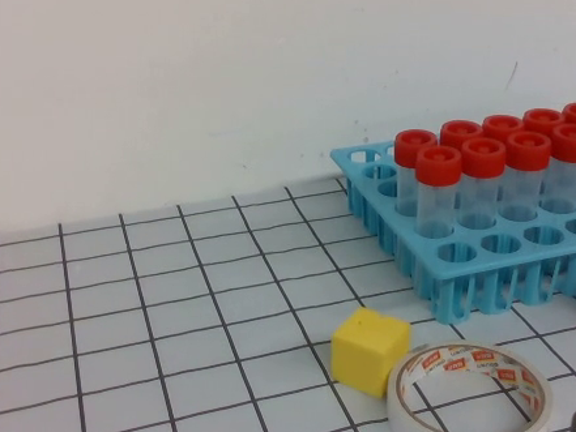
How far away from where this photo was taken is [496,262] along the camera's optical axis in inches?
19.77

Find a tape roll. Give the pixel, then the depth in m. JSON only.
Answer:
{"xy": [469, 403], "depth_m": 0.458}

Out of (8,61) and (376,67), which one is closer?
(8,61)

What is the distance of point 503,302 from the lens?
53.8cm

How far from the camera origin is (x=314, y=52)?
0.655 meters

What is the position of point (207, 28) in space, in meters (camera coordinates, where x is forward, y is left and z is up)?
(0.620, 0.061, 0.143)

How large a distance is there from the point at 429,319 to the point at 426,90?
0.816ft

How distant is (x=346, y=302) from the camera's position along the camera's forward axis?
55.2cm

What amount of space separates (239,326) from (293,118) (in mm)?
220

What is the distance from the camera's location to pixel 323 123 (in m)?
0.688

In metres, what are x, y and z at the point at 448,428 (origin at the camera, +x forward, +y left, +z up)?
(0.440, -0.091, -0.120)

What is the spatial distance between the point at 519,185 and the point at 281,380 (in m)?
0.210

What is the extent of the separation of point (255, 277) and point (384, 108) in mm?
212

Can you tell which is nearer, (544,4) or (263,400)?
(263,400)

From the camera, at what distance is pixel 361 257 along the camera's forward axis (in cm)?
60.3

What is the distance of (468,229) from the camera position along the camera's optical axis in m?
0.537

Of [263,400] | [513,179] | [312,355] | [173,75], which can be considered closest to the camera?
[263,400]

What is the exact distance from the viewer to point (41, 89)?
60.5 centimetres
